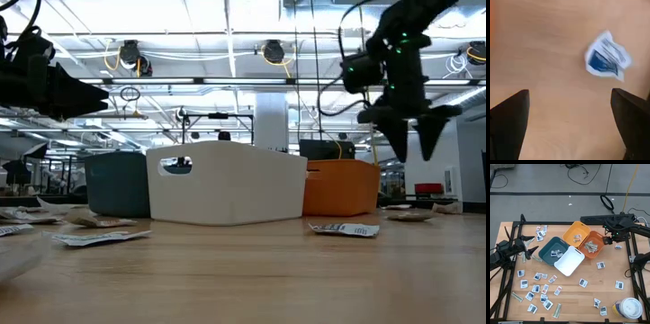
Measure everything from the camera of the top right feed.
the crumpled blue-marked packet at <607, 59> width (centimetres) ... 5
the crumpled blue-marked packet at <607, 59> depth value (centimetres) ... 20
